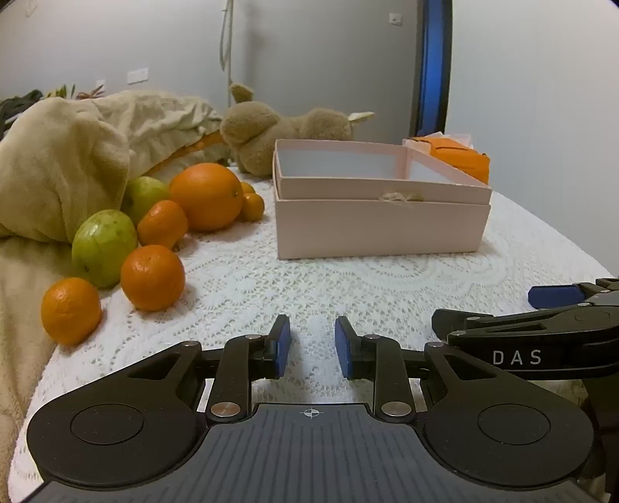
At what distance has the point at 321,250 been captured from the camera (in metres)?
0.238

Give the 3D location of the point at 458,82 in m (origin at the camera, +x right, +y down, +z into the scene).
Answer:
(0.530, -0.616, 0.805)

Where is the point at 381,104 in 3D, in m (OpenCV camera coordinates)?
(0.495, -1.043, 1.778)

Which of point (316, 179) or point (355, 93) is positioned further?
point (355, 93)

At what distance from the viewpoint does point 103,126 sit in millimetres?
216

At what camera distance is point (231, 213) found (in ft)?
0.865

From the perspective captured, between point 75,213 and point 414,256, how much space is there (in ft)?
1.010

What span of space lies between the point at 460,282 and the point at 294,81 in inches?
72.03

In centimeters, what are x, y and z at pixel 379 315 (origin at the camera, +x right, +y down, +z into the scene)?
(4.5, 3.9, 18.4)

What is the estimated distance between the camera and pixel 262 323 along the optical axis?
6.85 inches

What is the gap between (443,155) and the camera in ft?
1.377

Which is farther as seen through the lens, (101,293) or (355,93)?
(355,93)

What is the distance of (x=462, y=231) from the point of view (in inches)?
9.78

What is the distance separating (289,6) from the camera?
134.4 centimetres

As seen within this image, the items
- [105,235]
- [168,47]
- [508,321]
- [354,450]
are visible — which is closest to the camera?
[354,450]

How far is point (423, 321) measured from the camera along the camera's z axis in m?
0.179

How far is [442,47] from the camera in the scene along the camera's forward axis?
2.204 metres

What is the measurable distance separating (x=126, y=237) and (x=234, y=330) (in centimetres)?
11.7

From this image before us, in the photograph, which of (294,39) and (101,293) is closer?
(101,293)

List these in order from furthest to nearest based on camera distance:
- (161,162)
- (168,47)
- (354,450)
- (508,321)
(168,47) > (161,162) > (508,321) > (354,450)

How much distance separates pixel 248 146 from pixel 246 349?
14.29 inches

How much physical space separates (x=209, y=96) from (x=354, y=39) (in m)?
1.029

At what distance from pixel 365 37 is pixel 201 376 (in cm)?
209.6
